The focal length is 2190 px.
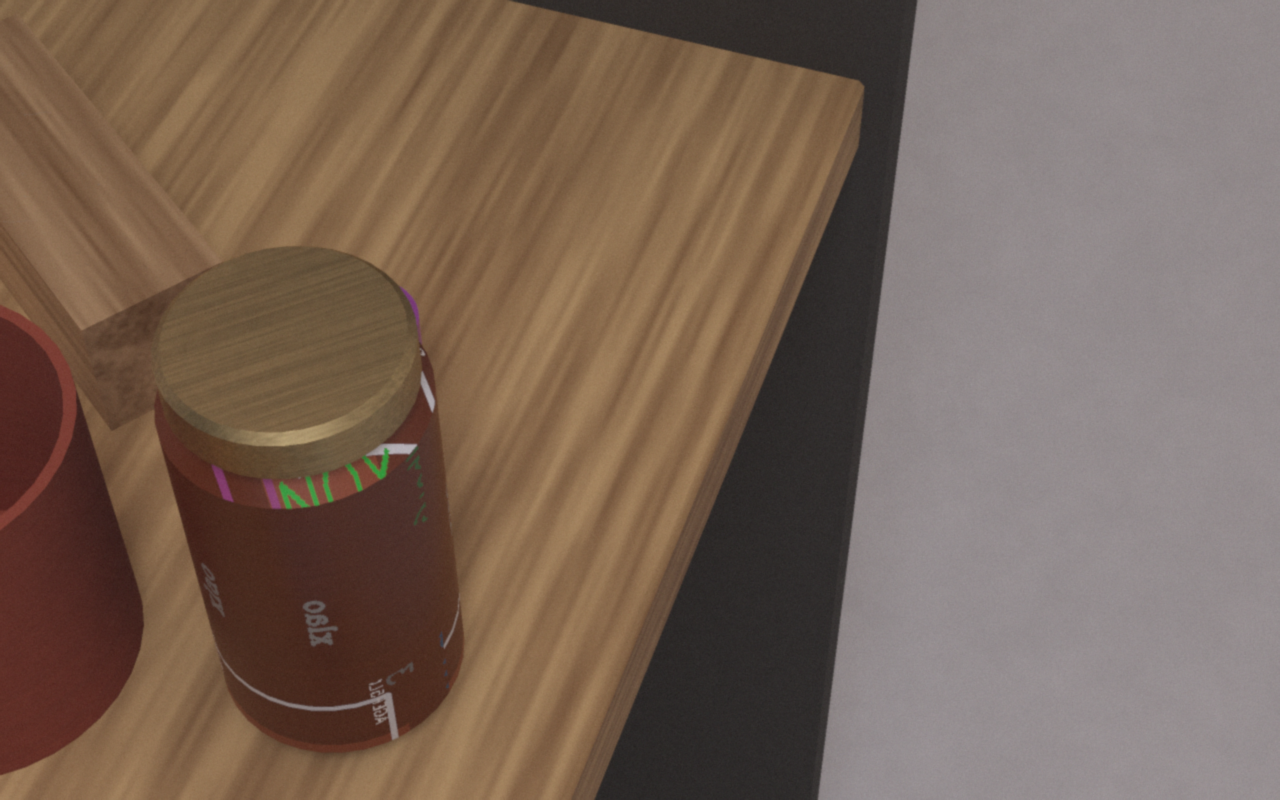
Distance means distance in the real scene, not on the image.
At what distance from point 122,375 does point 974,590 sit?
87.9cm

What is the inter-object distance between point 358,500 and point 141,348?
0.154 meters

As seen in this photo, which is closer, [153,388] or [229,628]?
[229,628]

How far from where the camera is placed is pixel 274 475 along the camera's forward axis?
0.452 m

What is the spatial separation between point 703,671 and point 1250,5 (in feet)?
3.242

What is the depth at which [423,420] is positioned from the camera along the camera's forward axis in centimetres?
47.1

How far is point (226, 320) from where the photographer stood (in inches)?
18.26

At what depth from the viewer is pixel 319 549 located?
470 millimetres

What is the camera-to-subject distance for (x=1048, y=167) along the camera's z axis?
5.354 feet

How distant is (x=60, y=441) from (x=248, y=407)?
0.220 ft

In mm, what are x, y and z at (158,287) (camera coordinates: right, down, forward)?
(-128, -30, 583)

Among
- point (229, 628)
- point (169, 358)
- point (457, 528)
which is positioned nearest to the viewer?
point (169, 358)

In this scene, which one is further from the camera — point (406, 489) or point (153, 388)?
point (153, 388)

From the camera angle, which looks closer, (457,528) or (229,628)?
(229,628)

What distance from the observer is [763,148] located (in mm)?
677

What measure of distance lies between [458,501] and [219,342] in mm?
142

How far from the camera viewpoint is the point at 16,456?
0.564 metres

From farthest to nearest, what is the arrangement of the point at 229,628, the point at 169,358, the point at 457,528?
1. the point at 457,528
2. the point at 229,628
3. the point at 169,358

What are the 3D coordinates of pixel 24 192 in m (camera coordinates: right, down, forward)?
(-0.171, -0.057, 0.606)

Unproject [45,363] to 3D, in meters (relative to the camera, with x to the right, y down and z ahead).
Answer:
(-0.140, -0.009, 0.516)

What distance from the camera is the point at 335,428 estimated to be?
1.466 feet

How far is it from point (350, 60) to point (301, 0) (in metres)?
0.035

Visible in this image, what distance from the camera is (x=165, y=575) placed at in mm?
575
